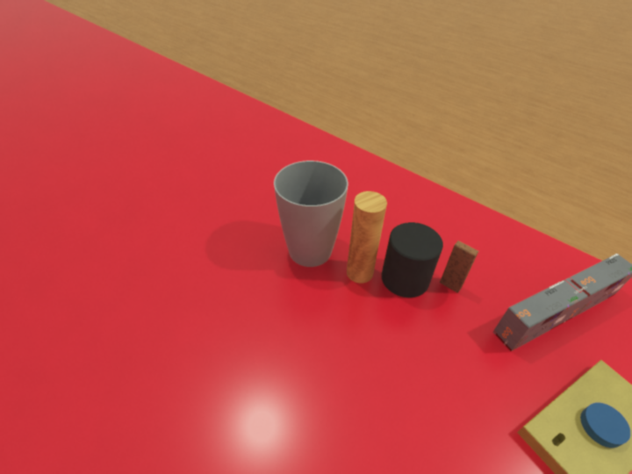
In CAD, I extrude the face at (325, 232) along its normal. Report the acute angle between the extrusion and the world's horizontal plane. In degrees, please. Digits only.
6
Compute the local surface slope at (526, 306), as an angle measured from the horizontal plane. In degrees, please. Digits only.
0
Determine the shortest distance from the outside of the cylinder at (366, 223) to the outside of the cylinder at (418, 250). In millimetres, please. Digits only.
7
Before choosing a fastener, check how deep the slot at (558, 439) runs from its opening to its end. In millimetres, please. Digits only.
8
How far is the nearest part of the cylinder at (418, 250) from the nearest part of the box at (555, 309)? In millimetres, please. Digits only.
62
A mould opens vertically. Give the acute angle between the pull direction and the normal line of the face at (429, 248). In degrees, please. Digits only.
0
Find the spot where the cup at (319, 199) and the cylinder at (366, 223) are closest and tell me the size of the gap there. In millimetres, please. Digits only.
11
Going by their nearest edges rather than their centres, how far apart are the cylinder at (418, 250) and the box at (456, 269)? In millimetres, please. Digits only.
9
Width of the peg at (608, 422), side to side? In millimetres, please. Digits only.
26
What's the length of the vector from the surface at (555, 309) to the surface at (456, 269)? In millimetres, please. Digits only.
77
